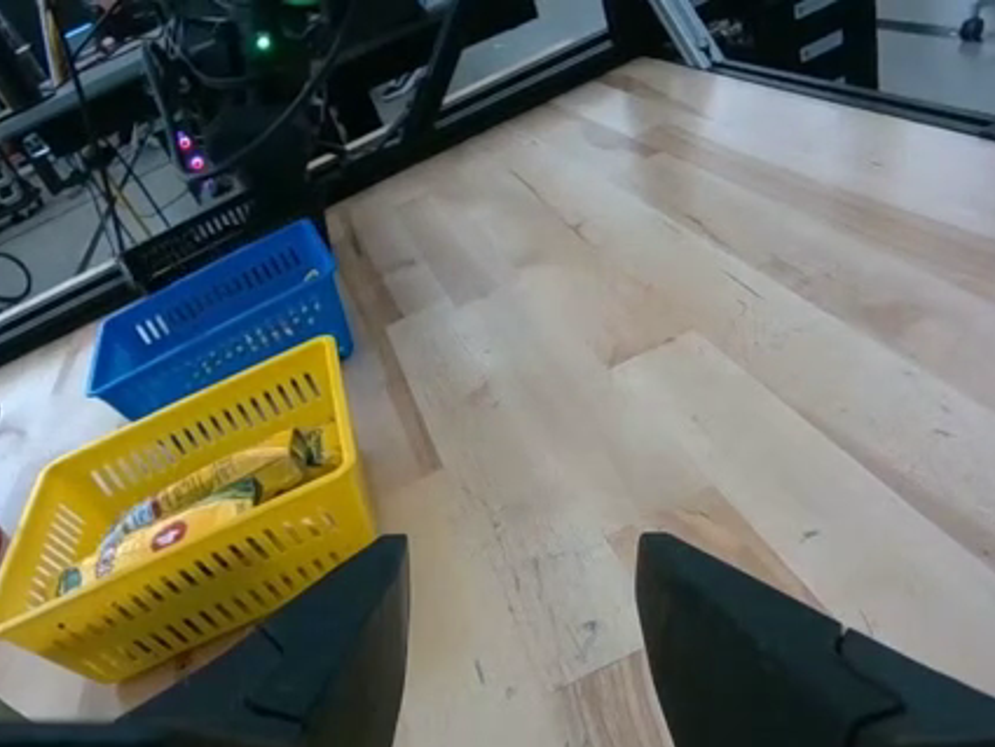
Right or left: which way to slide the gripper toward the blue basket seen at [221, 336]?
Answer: Left
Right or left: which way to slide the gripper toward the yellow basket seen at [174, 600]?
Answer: Left
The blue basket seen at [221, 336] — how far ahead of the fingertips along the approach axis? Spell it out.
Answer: Thirty-one centimetres
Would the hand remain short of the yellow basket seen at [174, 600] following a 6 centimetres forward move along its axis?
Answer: Yes
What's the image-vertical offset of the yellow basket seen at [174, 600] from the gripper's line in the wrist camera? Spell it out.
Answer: Ten centimetres down
